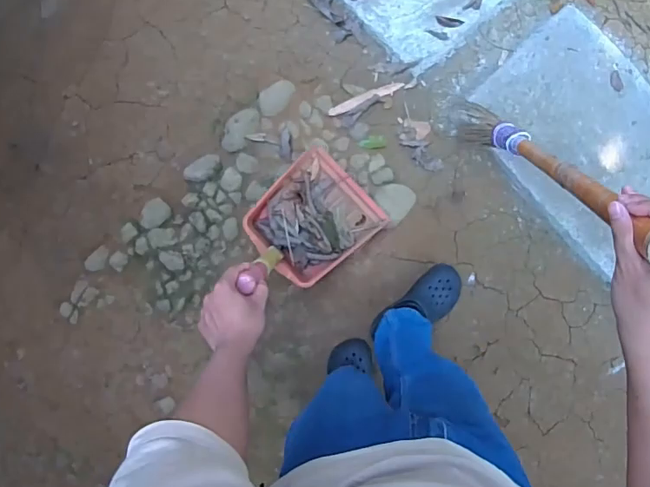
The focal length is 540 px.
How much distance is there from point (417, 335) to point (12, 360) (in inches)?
48.56

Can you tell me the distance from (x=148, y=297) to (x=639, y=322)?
4.203ft

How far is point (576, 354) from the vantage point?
1.355 meters

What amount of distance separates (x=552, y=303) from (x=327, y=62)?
2.987ft

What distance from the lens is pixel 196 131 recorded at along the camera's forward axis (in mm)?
1425

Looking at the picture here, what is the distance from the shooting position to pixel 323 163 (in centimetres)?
133.8

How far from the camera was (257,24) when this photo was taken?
1.425 meters

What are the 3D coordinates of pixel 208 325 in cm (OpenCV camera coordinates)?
(-14.8, 10.4, 66.0)

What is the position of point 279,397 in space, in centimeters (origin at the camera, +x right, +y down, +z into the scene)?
(-13.1, 42.3, 142.8)

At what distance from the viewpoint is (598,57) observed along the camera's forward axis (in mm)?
1337

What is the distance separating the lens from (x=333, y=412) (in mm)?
680

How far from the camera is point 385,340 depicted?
1183mm

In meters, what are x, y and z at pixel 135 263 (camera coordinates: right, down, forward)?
(-0.527, 0.062, 1.419)

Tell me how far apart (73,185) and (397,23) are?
3.390 ft

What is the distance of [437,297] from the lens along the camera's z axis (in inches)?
51.28

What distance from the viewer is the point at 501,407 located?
53.27 inches
